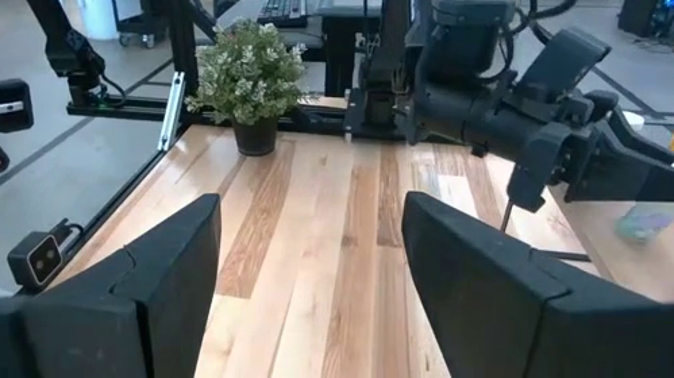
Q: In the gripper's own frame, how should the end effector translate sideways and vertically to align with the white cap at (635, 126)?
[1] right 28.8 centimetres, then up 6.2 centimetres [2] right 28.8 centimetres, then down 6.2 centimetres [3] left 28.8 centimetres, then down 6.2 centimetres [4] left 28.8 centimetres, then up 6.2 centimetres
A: 2
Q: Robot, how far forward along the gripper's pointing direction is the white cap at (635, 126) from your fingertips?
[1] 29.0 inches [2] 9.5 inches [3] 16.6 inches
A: 2
